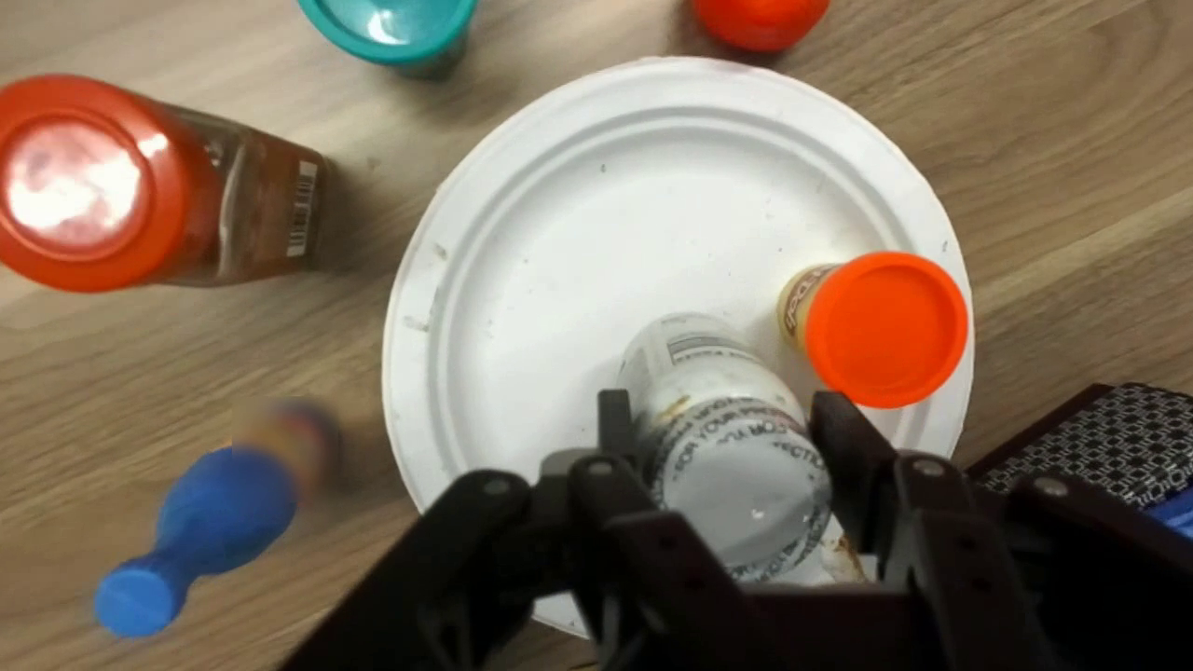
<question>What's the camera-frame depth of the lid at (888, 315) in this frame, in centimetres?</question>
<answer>About 21.7cm</answer>
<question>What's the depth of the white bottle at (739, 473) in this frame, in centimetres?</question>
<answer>About 14.2cm</answer>
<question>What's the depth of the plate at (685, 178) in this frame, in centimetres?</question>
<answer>About 25.3cm</answer>
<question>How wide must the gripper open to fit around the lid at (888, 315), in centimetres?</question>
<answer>About 5.0cm</answer>
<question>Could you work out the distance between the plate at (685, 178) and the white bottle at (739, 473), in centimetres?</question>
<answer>About 14.2cm</answer>
